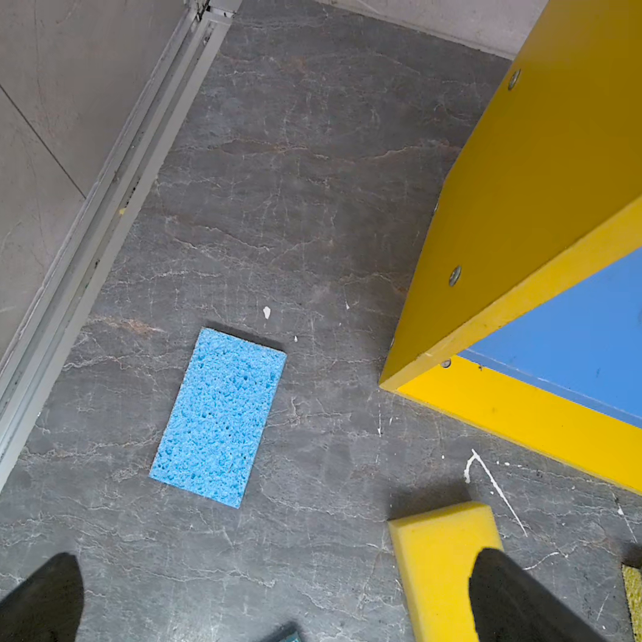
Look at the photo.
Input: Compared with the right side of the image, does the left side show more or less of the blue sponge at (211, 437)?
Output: more
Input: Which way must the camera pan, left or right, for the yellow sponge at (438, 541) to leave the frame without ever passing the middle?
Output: left
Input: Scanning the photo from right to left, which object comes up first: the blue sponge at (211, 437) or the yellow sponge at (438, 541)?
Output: the yellow sponge
